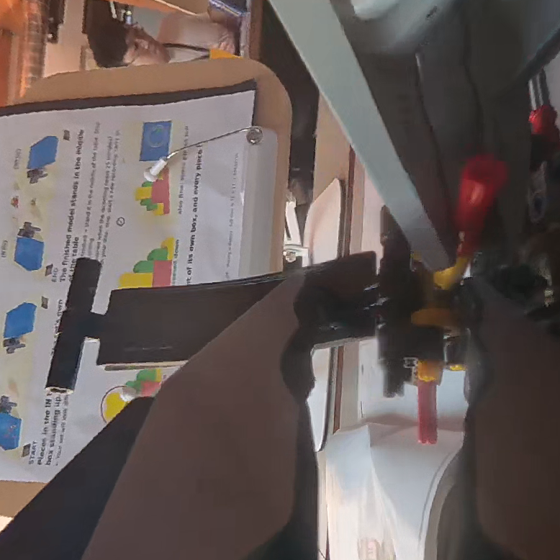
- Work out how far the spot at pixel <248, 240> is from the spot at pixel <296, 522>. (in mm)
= 336
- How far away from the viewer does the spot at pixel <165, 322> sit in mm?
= 183
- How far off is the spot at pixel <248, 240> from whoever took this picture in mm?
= 402
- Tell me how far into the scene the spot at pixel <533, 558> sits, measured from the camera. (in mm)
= 61
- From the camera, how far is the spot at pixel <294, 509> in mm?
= 73
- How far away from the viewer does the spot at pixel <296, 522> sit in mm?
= 72
